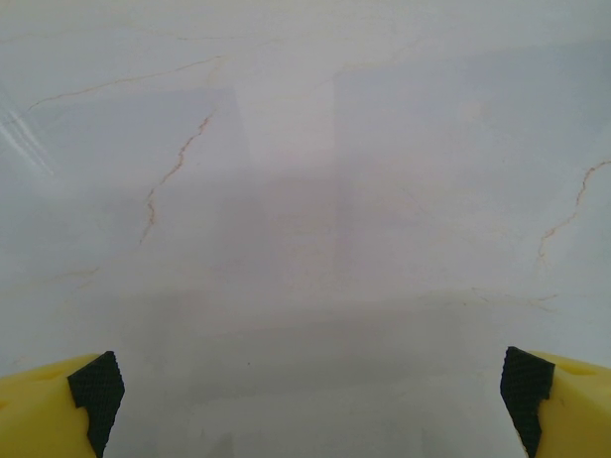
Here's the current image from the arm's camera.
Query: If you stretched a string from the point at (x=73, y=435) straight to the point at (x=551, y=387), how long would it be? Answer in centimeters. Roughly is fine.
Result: 10 centimeters
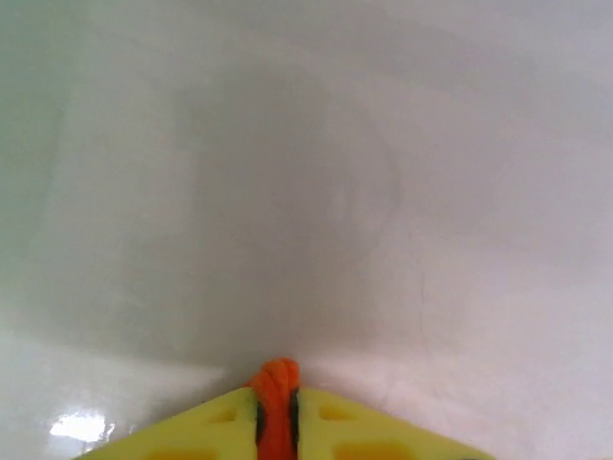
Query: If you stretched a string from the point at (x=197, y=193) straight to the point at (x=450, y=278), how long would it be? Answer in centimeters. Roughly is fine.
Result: 5 centimeters
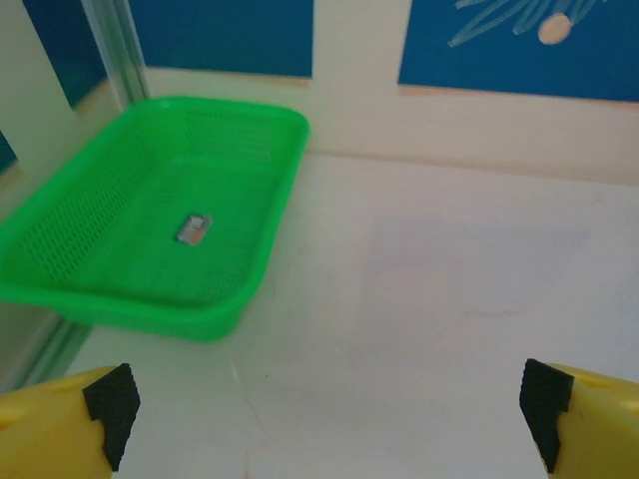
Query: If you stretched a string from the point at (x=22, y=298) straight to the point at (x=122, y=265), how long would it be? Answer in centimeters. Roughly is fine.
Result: 14 centimeters
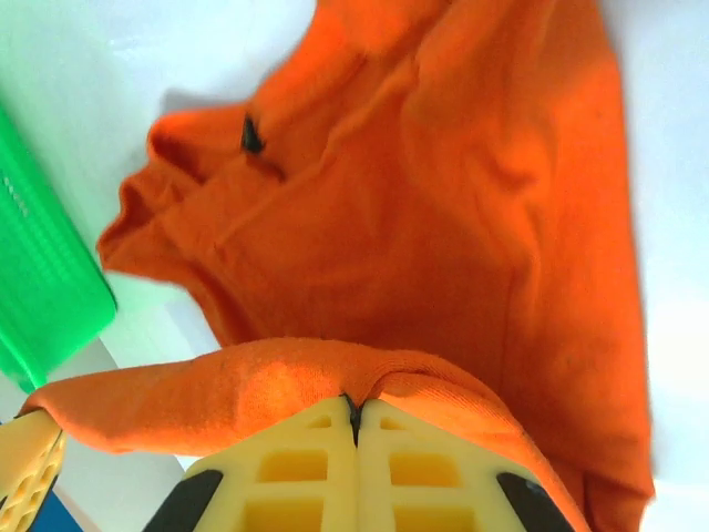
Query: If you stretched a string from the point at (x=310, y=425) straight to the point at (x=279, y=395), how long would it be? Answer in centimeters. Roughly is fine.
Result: 4 centimeters
